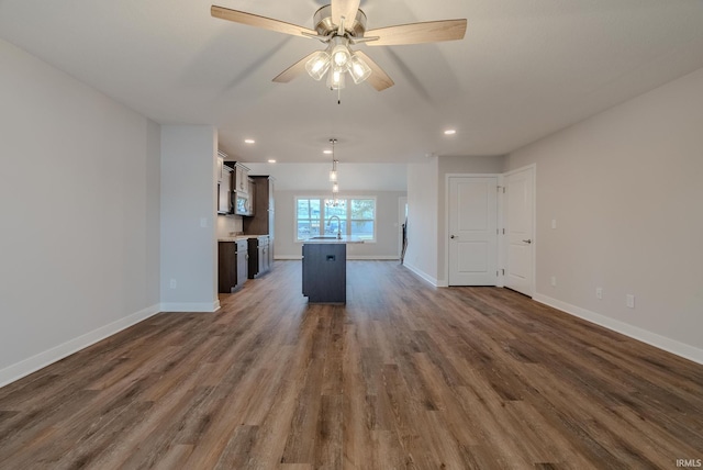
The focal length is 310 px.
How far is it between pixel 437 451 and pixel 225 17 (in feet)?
7.91

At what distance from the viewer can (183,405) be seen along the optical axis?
6.22ft

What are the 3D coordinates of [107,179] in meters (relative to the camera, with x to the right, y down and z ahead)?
(-2.47, -0.56, 3.09)

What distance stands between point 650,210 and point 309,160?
4.96m

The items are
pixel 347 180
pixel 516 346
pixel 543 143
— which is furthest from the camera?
pixel 347 180

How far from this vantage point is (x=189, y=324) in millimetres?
3463

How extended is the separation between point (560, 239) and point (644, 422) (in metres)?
2.85

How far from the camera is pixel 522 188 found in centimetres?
509

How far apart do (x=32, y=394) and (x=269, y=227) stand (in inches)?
231

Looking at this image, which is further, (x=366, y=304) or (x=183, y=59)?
(x=366, y=304)

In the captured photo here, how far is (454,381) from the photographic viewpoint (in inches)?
87.0

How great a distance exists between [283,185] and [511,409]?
9054mm

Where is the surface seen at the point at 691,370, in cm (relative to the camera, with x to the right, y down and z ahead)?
(263, 105, 236)

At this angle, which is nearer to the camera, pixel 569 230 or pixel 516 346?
pixel 516 346

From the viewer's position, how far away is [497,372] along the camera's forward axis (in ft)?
7.66

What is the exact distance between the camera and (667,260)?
2797 millimetres

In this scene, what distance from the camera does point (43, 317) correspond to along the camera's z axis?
2438 millimetres

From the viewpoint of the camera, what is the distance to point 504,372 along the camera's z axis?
7.66 feet

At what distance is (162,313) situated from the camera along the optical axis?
12.7ft

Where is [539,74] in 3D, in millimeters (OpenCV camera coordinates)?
(1608, -1373, 2607)

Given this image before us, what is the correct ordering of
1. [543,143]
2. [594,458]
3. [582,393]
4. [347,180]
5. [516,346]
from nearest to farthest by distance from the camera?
[594,458] < [582,393] < [516,346] < [543,143] < [347,180]

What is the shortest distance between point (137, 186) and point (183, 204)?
1.77 feet

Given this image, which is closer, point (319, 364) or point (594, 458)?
point (594, 458)
